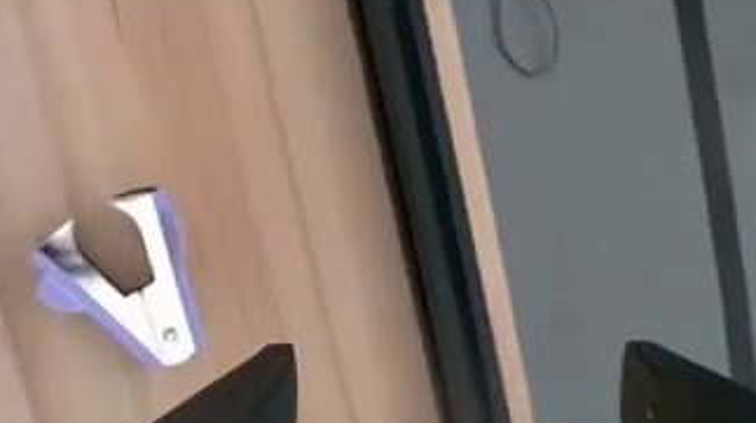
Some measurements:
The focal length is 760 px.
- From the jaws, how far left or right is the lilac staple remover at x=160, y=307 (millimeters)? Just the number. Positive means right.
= -83
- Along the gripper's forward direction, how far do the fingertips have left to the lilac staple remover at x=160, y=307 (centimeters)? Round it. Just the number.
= 12
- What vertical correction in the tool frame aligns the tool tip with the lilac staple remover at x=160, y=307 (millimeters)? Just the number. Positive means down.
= 44
